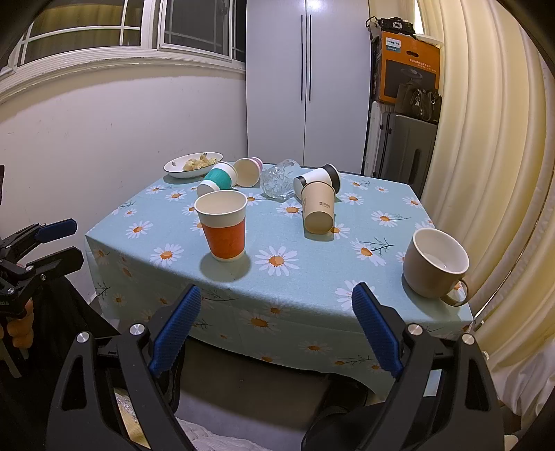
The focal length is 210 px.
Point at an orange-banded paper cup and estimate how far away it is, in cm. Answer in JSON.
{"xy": [224, 201], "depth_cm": 31.2}
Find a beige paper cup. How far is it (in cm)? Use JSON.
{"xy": [318, 196], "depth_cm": 37.3}
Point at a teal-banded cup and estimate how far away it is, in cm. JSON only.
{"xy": [222, 176], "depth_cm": 46.9}
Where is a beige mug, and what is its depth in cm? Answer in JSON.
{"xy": [425, 259], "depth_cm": 21.7}
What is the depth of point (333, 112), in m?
1.451
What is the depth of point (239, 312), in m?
0.299
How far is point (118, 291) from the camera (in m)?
0.409
